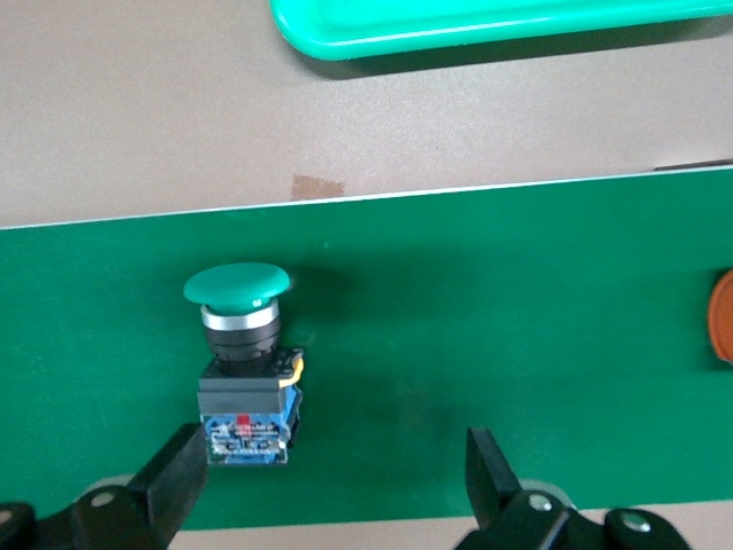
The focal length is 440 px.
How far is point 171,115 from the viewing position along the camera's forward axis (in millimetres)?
244

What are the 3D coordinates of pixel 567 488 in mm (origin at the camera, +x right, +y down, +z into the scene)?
(90, 96, 199)

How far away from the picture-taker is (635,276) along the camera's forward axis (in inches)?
7.12

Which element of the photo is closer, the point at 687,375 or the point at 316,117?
the point at 687,375

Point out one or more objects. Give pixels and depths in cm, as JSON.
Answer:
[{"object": "green button", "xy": [243, 364], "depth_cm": 16.4}, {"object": "conveyor belt", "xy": [482, 321], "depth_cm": 18.6}]

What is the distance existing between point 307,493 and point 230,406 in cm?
7.2

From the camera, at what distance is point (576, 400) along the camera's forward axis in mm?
192

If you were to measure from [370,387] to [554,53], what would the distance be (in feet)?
0.64

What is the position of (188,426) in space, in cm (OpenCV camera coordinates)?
(-5.9, 4.9, 14.3)

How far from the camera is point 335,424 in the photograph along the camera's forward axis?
196mm

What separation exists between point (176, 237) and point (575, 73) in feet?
0.71

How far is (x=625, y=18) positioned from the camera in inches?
8.06

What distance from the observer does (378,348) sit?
18.9 cm

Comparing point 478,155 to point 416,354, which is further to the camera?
point 478,155

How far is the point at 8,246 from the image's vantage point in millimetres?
185

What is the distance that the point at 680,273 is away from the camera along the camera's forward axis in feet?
0.59

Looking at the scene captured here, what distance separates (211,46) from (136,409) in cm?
18.9

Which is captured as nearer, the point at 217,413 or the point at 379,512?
the point at 217,413
